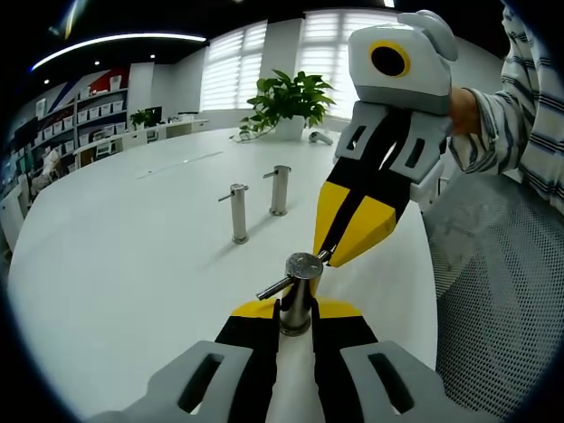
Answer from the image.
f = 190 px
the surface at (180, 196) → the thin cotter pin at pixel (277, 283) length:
271mm
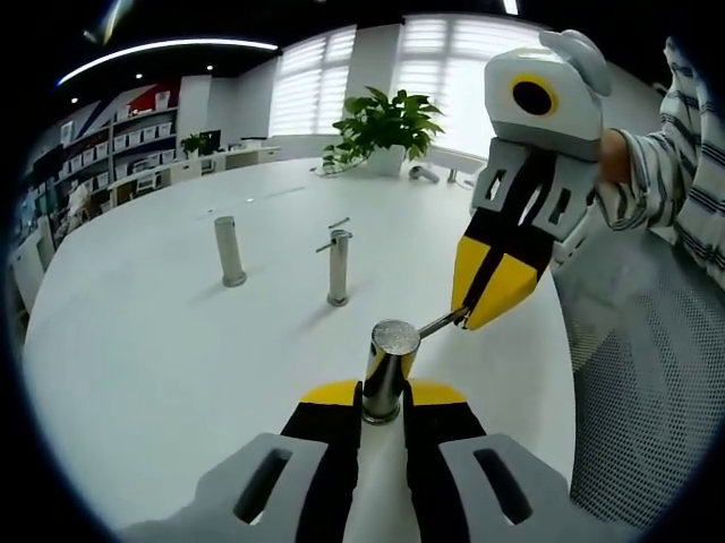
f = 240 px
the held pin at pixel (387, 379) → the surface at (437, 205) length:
529mm
